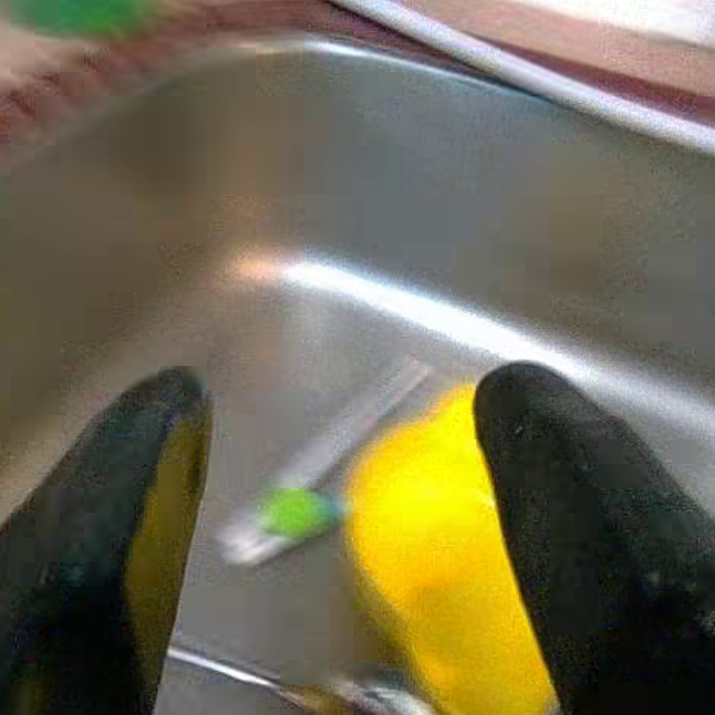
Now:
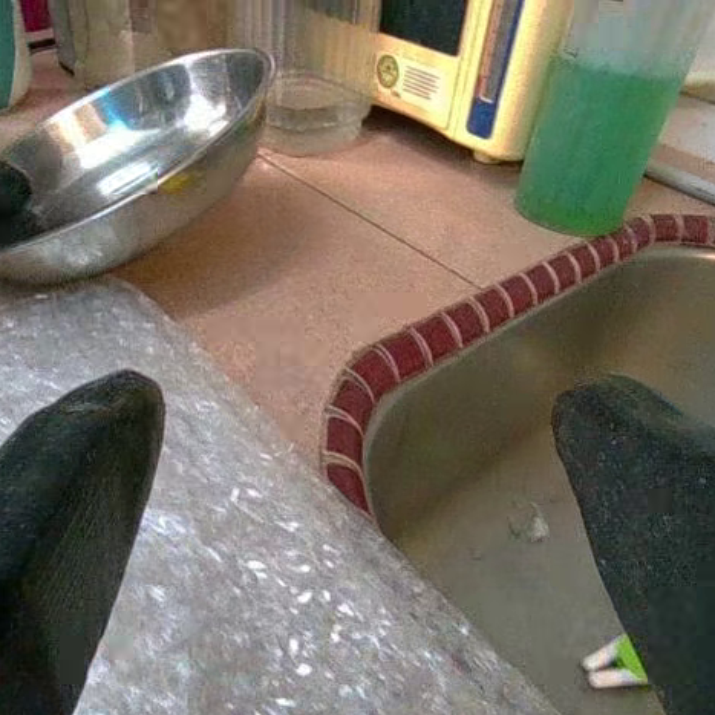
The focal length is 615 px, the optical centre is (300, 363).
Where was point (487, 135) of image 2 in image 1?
out of view
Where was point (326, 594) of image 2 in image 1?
out of view
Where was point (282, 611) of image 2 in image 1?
out of view
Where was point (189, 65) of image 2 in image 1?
out of view
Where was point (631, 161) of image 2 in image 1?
out of view
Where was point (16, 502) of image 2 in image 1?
on the gripper
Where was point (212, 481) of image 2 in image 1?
out of view
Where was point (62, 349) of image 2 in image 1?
out of view
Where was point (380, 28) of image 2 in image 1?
out of view
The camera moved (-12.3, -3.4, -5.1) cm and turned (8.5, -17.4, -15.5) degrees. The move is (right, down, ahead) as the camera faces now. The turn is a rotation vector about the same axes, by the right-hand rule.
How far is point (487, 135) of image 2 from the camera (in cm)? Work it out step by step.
In image 1: out of view, so can't triangulate
Depth ~ 34.4 cm
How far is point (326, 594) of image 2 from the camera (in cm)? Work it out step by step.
In image 1: out of view, so can't triangulate
Depth ~ 14.1 cm
